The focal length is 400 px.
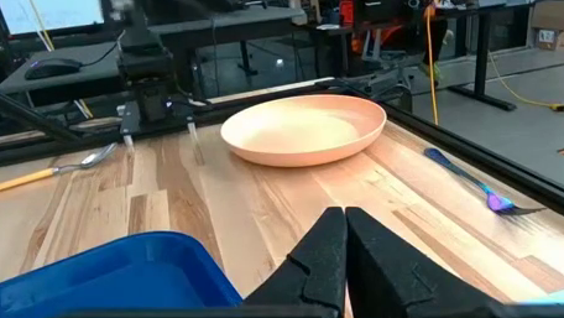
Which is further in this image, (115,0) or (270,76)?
(270,76)

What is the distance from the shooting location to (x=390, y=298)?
64 mm

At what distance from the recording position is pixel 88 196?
54.3cm

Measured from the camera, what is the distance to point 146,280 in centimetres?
36.9

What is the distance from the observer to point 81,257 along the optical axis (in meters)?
0.376

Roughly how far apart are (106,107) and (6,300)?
788 mm

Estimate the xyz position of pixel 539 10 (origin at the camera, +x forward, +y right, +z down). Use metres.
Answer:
(4.695, 3.181, -1.831)

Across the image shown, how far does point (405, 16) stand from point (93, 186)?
8.604 feet

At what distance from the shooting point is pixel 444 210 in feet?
1.335

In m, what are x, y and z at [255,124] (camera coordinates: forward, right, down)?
(0.674, -0.043, -0.058)

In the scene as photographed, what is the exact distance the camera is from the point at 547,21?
4664 mm

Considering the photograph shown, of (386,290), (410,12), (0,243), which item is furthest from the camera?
(410,12)

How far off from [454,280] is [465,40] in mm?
5295

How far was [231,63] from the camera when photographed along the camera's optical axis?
407.0 centimetres

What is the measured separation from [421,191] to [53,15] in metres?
2.865

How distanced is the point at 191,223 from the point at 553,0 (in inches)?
222.07

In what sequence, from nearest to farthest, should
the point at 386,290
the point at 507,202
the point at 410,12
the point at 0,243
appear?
the point at 386,290 → the point at 507,202 → the point at 0,243 → the point at 410,12

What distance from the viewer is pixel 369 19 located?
2.637 meters

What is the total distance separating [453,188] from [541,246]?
0.121 metres

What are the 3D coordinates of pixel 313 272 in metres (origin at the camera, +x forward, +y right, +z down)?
(0.068, 0.005, 0.019)

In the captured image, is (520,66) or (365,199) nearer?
(365,199)

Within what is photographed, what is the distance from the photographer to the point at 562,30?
4535 millimetres

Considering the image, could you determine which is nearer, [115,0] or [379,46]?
[115,0]
